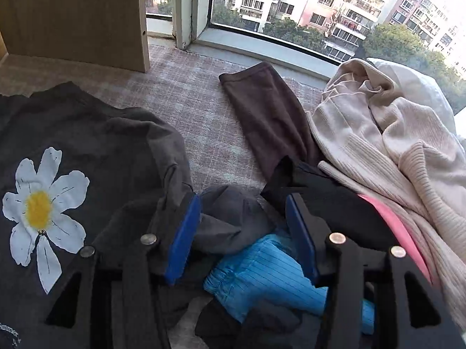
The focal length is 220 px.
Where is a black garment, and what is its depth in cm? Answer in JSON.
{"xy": [234, 220], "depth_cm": 19.8}
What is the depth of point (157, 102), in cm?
30.5
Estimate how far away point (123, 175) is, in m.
0.24
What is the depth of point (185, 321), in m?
0.17
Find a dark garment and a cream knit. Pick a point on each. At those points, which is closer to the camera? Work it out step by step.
Dark garment: at (271, 117), depth ≈ 30.3 cm
Cream knit: at (387, 147), depth ≈ 23.6 cm
Depths: 23.6 < 30.3
Closer to the camera: cream knit
